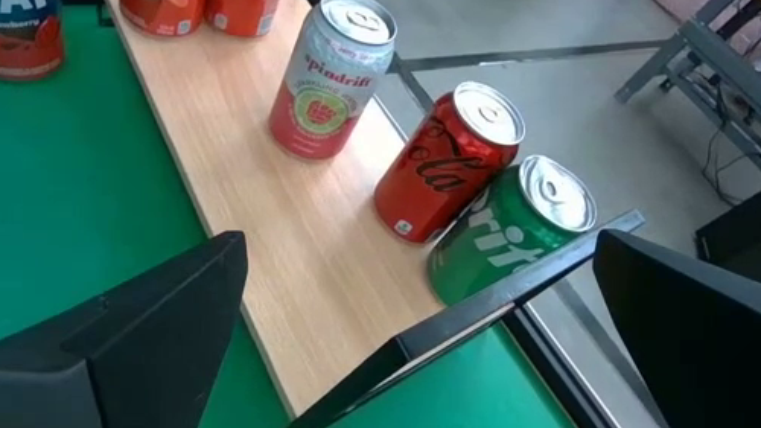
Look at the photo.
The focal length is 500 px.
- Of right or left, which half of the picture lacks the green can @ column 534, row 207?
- left
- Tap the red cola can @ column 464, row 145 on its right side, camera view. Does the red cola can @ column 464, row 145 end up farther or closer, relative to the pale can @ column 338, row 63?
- closer
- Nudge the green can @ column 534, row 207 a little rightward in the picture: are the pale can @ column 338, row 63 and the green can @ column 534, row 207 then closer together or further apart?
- further apart
